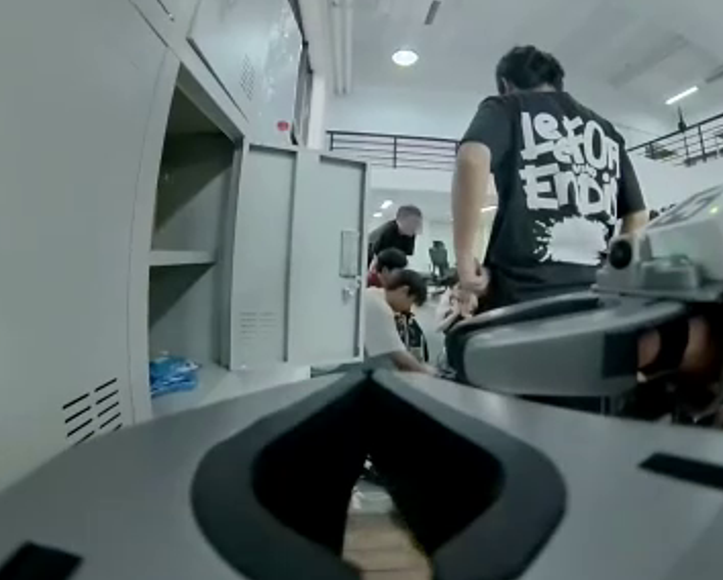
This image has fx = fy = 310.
Relative to the camera, is pixel (427, 133) farther off than the door at pixel (299, 254)?
Answer: yep
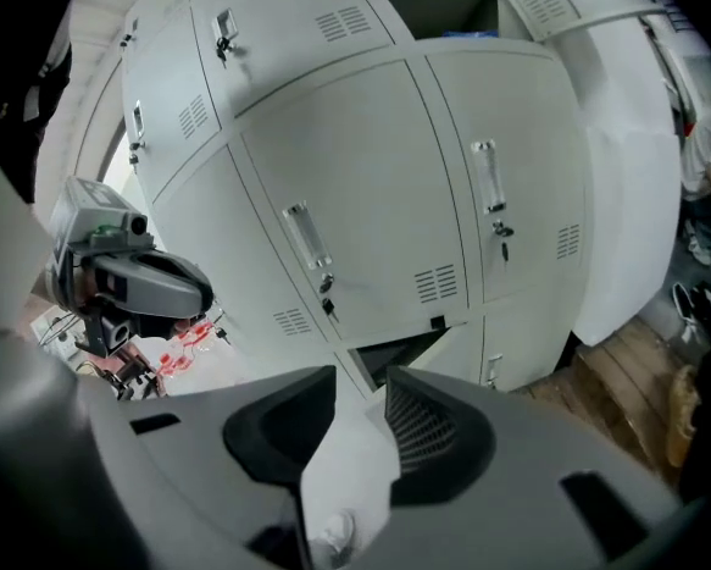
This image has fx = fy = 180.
Relative to the camera, is pixel (485, 199) farther off than pixel (283, 283)?
Answer: nope
